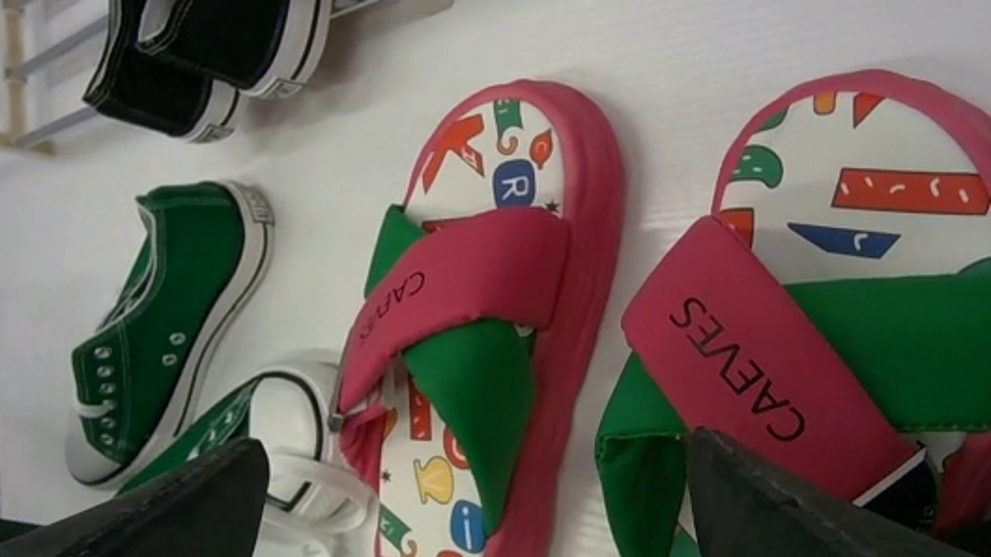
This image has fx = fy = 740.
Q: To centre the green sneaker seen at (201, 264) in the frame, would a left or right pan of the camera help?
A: left
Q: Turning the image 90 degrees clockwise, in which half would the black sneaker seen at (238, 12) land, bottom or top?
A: top
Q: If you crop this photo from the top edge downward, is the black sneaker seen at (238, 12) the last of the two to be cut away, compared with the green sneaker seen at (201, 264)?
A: no
